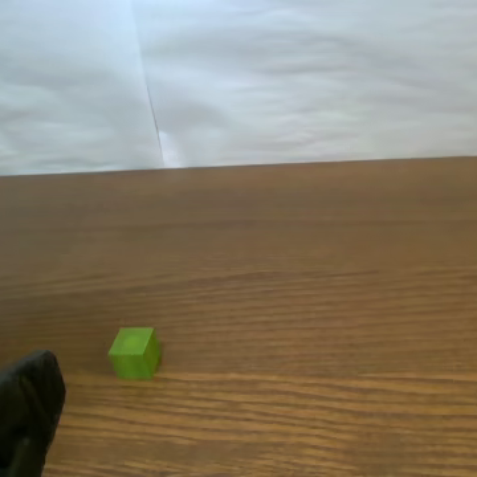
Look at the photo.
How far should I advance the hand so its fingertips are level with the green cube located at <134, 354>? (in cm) 13.7 centimetres
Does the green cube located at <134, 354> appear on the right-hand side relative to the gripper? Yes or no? no
